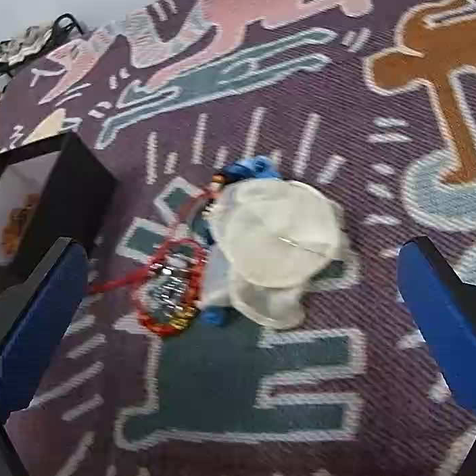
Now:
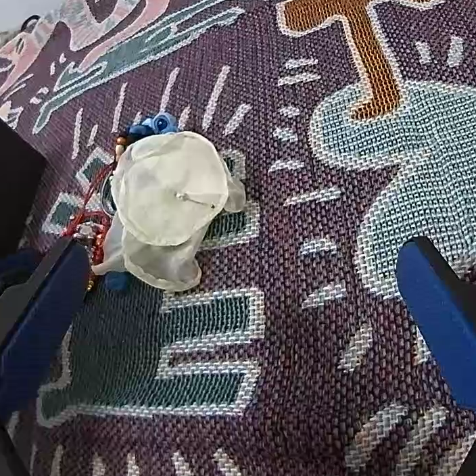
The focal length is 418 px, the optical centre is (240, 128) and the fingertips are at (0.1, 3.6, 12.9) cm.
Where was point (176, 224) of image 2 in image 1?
[285, 268]
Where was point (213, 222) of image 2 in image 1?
[320, 268]
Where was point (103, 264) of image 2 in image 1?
[205, 299]
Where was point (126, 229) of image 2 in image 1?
[233, 269]
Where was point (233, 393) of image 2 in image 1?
[339, 421]
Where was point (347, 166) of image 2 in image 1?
[438, 226]
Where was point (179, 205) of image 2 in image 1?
[288, 251]
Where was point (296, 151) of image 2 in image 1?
[391, 207]
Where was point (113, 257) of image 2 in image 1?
[216, 293]
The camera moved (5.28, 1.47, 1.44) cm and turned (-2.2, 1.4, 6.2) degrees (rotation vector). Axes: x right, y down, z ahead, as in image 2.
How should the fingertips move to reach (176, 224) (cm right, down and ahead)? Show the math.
Match in image 1: (285, 268)
Lens distortion: small
With the camera's turn undone = (285, 268) rotated by (2.2, -1.4, -6.2) degrees = (288, 245)
Shift in x = 288 − 176 = 112 px
Pixels from centre = 288 − 240 = 48 px
Depth = (focal length × move right − pixels from centre × move ahead) / shift = (418 × 5.28 − 48 × 1.44) / 112 = (2207.04 − 69.12) / 112 = 2137.92 / 112 = 19.1 cm
Right of the camera = (x − centre x) × depth / focal length = (176 − 240) × 19.1 / 418 = -2.9 cm
Down from the camera = (y − centre y) × depth / focal length = (224 − 128) × 19.1 / 418 = 4.4 cm
Offset = (right, down, depth) − fingertips = (-2.9, 4.4, 19.1) − (0.1, 3.6, 12.9) = (-3.0, 0.8, 6.2) cm
Between the fingers? no
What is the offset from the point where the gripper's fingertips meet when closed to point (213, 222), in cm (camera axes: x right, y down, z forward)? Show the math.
Match in image 1: (320, 268)
Lens distortion: small
With the camera's turn undone = (320, 268) rotated by (2.2, -1.4, -6.2) degrees = (322, 241)
Shift in x = 322 − 213 = 109 px
Pixels from centre = 322 − 240 = 82 px
Depth = (focal length × move right − pixels from centre × move ahead) / shift = (418 × 5.28 − 82 × 1.44) / 109 = (2207.04 − 118.08) / 109 = 2088.96 / 109 = 19.2 cm
Right of the camera = (x − centre x) × depth / focal length = (213 − 240) × 19.2 / 418 = -1.2 cm
Down from the camera = (y − centre y) × depth / focal length = (222 − 128) × 19.2 / 418 = 4.3 cm
Offset = (right, down, depth) − fingertips = (-1.2, 4.3, 19.2) − (0.1, 3.6, 12.9) = (-1.3, 0.7, 6.3) cm
Between the fingers? no
